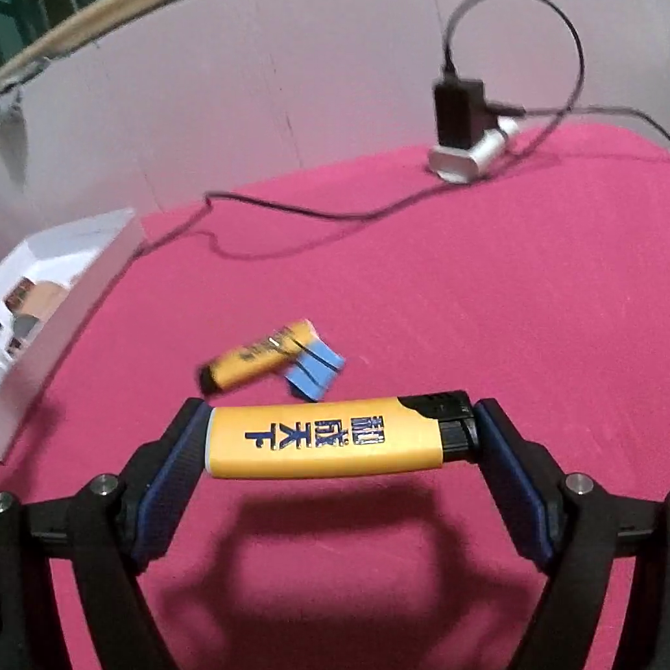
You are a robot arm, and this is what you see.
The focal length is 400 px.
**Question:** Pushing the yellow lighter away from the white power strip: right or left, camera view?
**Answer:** left

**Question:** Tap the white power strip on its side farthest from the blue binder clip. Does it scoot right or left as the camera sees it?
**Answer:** left

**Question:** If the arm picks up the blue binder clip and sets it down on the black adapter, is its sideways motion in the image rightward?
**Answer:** yes

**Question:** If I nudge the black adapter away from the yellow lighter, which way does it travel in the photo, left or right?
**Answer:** right

